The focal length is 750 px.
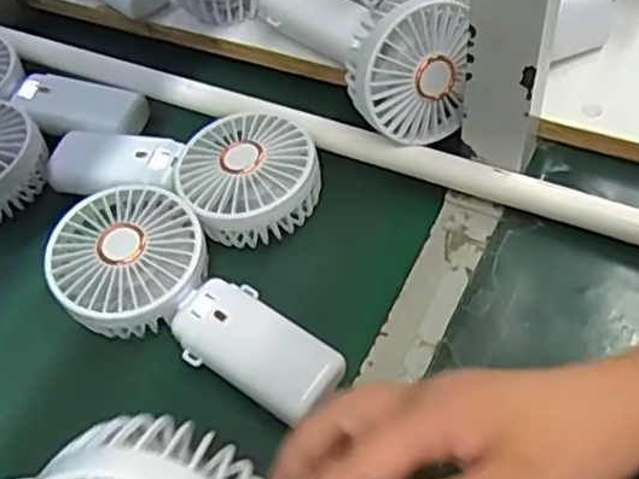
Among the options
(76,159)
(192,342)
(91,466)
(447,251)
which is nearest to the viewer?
(91,466)

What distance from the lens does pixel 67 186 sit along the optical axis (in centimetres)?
50.1

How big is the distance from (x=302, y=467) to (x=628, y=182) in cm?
29.3

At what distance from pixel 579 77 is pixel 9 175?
37.4cm

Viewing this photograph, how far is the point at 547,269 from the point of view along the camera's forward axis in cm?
42.7

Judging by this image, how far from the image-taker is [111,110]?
0.528 m

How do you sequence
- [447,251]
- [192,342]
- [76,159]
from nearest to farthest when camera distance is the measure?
1. [192,342]
2. [447,251]
3. [76,159]

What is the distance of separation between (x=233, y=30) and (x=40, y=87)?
14.3 centimetres

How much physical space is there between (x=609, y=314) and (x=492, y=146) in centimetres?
12.0

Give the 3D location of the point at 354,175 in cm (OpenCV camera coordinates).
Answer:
(2.3, -4.1, 48.4)

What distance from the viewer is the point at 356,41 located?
0.521m

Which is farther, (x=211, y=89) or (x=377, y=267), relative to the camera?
(x=211, y=89)

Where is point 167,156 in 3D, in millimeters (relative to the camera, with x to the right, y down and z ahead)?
(-98, -54, 487)

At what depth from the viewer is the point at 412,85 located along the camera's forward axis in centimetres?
44.4

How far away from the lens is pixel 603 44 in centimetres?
50.8

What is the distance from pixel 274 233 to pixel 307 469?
0.186 meters

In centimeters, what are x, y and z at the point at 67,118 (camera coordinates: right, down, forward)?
(-17.5, -8.4, 52.2)

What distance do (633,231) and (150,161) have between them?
0.977 ft

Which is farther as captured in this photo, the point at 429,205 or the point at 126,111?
the point at 126,111

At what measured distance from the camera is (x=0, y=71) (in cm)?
54.7

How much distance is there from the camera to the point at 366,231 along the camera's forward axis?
46.7cm

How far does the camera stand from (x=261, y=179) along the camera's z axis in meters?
0.452

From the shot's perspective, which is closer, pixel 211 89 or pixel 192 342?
pixel 192 342
